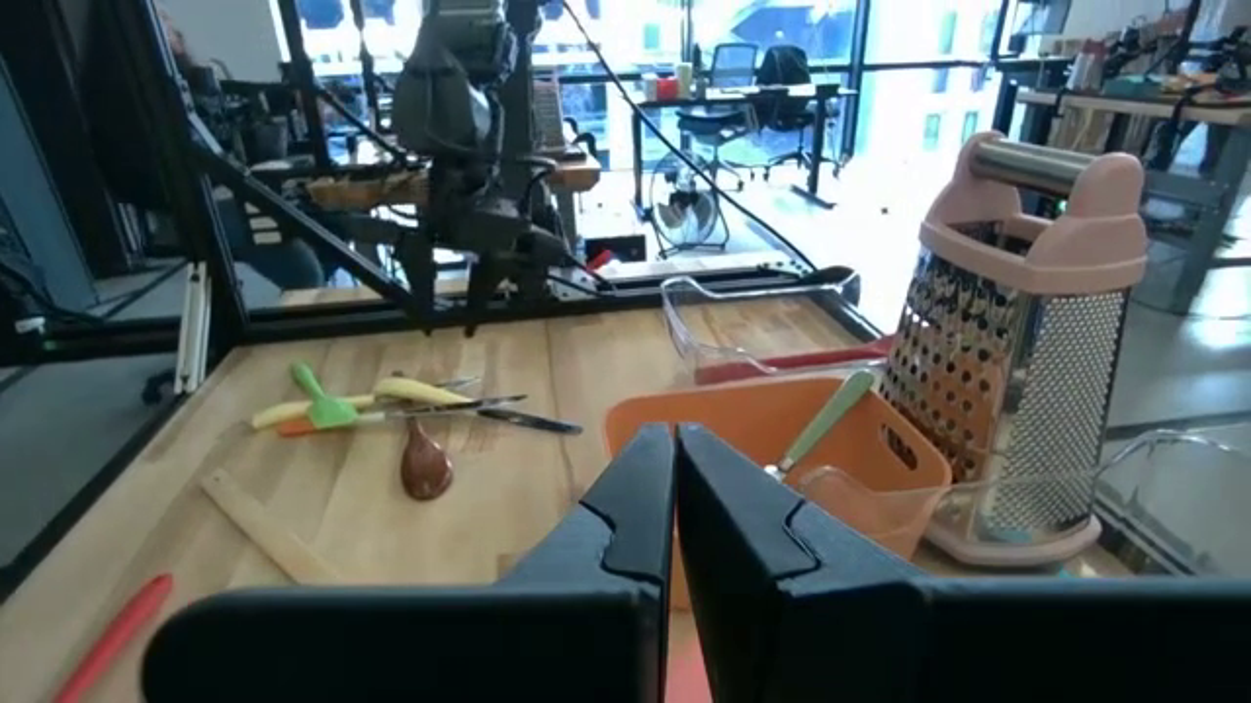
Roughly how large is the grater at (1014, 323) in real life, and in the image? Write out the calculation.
True size ≈ 25.2 cm
Endpoints: (973, 563), (1044, 149)
Size in the image = √((1044 - 973)² + (563 - 149)²) = 420 px
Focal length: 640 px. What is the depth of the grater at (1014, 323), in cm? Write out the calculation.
Depth = focal length · true size / size in the image = 640 · 25.2 / 420 = 38.4 cm
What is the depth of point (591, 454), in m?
0.541
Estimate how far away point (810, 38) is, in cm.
399.7
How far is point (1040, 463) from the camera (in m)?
0.384
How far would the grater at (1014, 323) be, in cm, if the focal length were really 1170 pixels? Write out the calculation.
Depth = focal length · true size / size in the image = 1170 · 25.2 / 420 = 70.2 cm
